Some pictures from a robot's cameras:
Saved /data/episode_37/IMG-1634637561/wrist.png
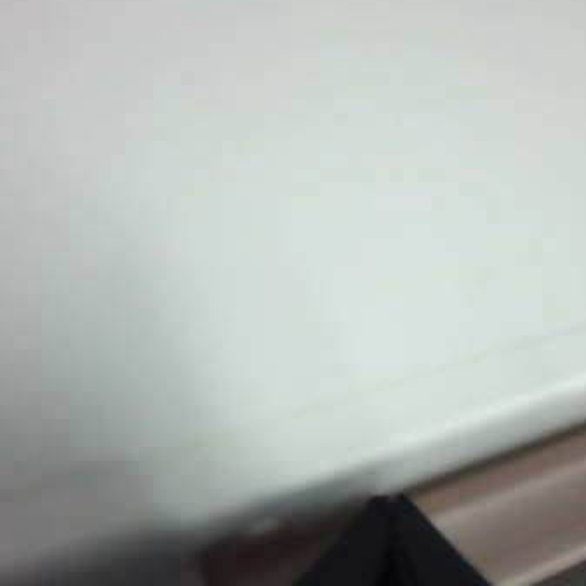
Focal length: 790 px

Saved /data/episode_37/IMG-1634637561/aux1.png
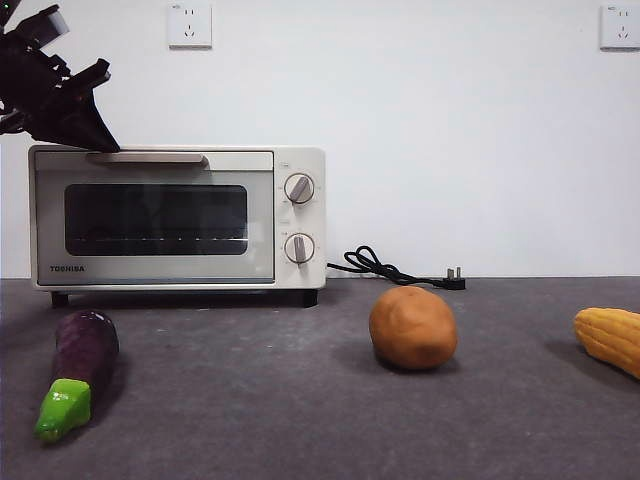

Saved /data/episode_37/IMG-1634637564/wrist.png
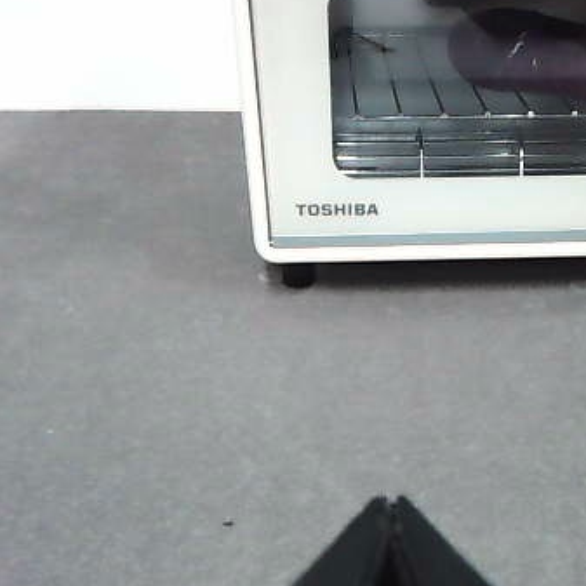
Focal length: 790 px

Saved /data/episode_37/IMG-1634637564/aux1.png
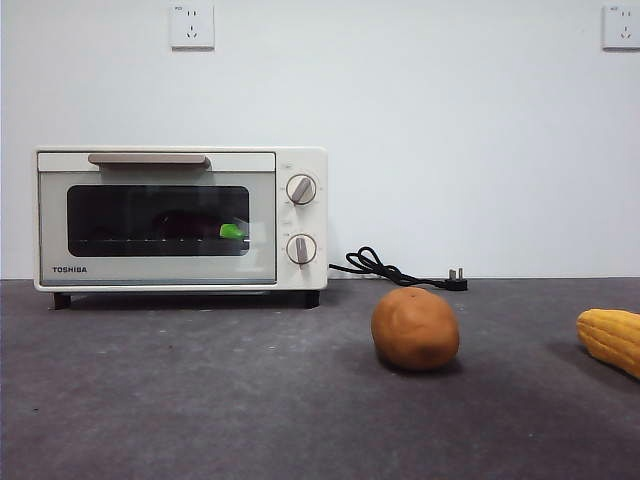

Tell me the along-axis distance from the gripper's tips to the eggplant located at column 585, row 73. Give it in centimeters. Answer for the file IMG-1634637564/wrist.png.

~29 cm.

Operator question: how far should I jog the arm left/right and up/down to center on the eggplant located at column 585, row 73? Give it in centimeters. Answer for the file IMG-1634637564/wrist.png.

9 cm to the right, 7 cm up.

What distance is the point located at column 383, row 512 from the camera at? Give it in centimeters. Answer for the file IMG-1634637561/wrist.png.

~12 cm.

